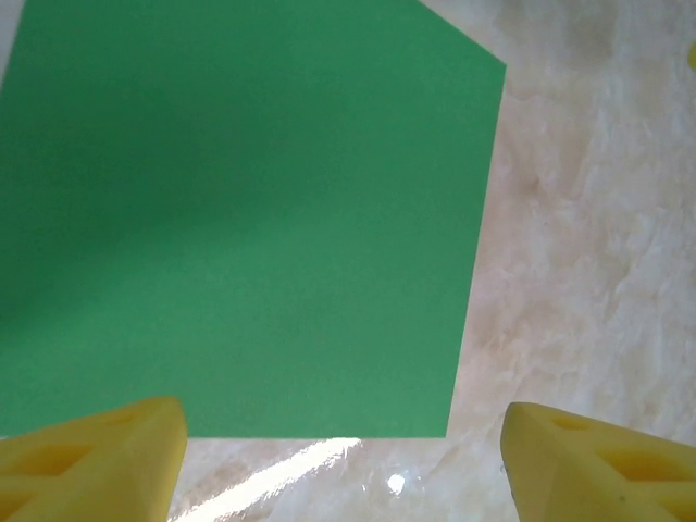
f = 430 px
Input: Work out how far point (404,240) is from the marble table at (587,239). Say it as you would aloud.
Output: Fifteen centimetres.
Input: Of the two, the marble table at (587,239) and point (569,487), which is closest to the camera?
Output: Point (569,487).
Input: depth check: point (367,129) vs point (582,164), which is farther
Output: Point (582,164).
Input: Which is the far one, point (404,240) or point (102,300)?
Output: Point (404,240).
Input: how far away is point (346,174) from the camera in this shot
Say it as you would aloud.
Output: Seventeen centimetres.
Input: Depth estimate for point (175,71), please. Say it as you would aloud.
Output: Thirteen centimetres.
